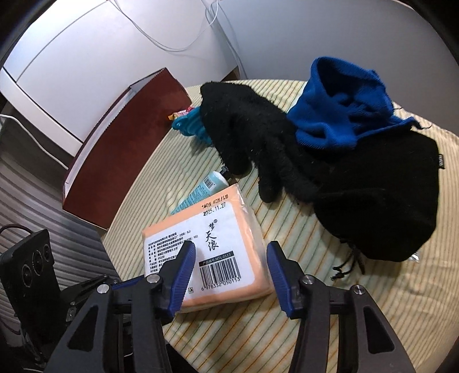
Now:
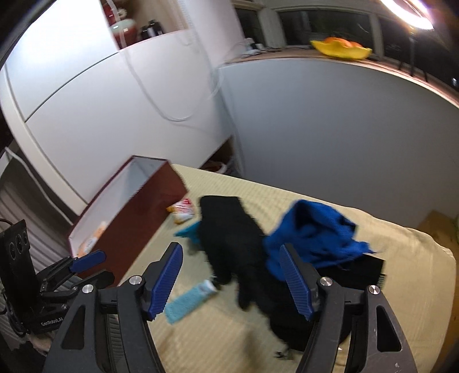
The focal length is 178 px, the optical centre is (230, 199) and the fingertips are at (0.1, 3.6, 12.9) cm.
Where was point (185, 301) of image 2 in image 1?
[187, 206]
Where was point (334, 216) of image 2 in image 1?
[367, 70]
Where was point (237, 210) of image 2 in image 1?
[247, 92]
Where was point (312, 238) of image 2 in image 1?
[346, 104]
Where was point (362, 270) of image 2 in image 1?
[419, 144]
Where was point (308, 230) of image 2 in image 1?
[339, 97]
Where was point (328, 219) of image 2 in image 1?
[363, 70]
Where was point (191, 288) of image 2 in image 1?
[195, 187]
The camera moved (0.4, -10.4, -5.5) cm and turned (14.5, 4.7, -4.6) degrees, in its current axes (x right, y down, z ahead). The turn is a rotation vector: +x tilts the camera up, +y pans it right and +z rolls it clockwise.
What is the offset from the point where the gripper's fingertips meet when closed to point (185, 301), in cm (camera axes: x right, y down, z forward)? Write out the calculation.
Same point in image 1: (187, 206)
Lens distortion: too large to triangulate
Depth ≈ 23.6 cm
Right of the camera ≈ -7.0 cm
Down from the camera ≈ 15.7 cm
Offset = (right, down, depth) - fingertips = (-7.0, 15.7, 23.6) - (0.1, 3.6, 12.9) = (-7.1, 12.1, 10.7) cm
Would closing now pinch that exact spot? no
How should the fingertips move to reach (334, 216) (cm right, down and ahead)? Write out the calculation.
Same point in image 1: (367, 70)
Lens distortion: too large to triangulate
Depth ≈ 18.9 cm
Right of the camera ≈ 12.5 cm
Down from the camera ≈ 2.1 cm
Offset = (right, down, depth) - fingertips = (12.5, 2.1, 18.9) - (0.1, 3.6, 12.9) = (12.4, -1.5, 6.0) cm
Would closing now pinch that exact spot? no
